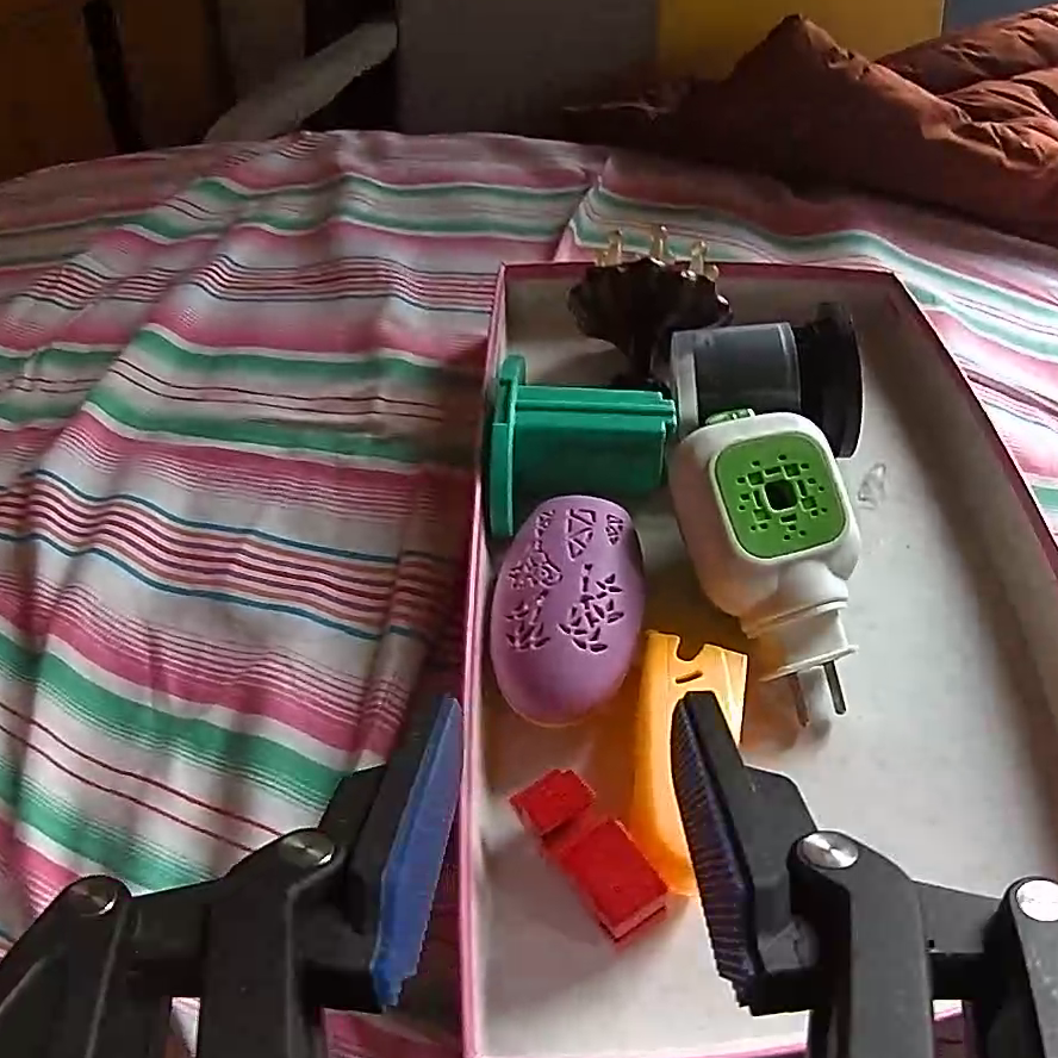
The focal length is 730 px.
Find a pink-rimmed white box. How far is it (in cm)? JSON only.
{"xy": [1000, 612], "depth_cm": 22.4}
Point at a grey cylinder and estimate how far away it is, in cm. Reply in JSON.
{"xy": [750, 374], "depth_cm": 24.3}
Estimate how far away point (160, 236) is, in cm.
41.7
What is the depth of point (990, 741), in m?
0.194
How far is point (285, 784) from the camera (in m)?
0.188
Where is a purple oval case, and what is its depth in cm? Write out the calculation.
Pixel: (567, 624)
Endpoints: (488, 607), (643, 613)
Apparent size = √((643 − 488)² + (613 − 607)²) = 155 px
Physical size ≈ 4.4 cm
Depth = focal length × physical size ÷ apparent size = 730 × 4.4 ÷ 155 = 20.7 cm
